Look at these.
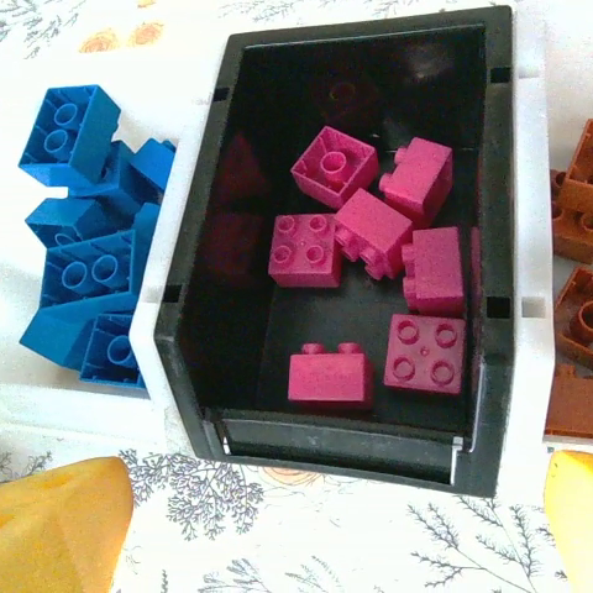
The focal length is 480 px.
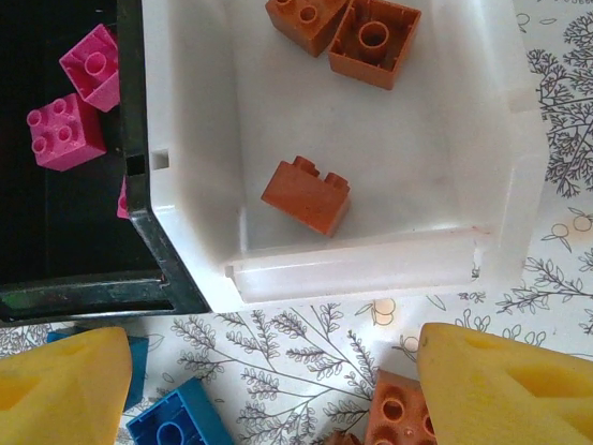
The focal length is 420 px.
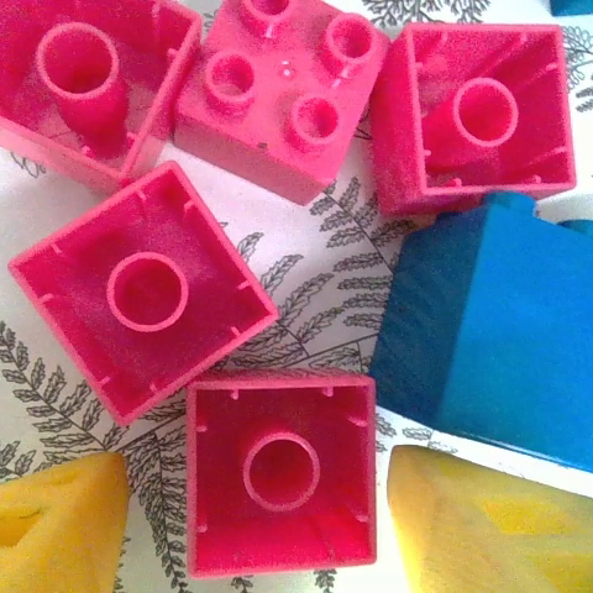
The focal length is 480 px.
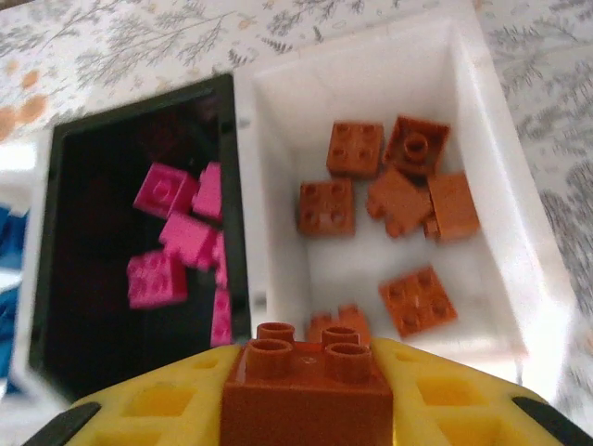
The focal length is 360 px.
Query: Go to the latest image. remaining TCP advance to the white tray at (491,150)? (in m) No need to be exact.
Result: 0.08 m from the fingertips.
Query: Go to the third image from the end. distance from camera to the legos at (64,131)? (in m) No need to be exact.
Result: Somewhere near 0.22 m.
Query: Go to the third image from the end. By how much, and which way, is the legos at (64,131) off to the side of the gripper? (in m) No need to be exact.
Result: Roughly 0.11 m to the left.
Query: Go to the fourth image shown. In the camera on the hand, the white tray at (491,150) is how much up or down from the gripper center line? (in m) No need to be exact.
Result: Offset is 0.04 m up.
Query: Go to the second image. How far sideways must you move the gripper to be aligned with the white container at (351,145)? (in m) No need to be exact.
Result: It comes to 0.04 m to the right.
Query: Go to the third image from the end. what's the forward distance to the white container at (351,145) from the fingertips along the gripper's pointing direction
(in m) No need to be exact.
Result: Close to 0.12 m.
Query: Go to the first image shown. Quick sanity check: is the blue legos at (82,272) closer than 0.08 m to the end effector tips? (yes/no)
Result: no
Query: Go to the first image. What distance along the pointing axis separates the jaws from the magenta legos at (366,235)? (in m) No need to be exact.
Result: Roughly 0.14 m.
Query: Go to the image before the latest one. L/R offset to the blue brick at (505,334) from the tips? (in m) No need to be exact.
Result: 0.04 m to the right to line up with the blue brick at (505,334).
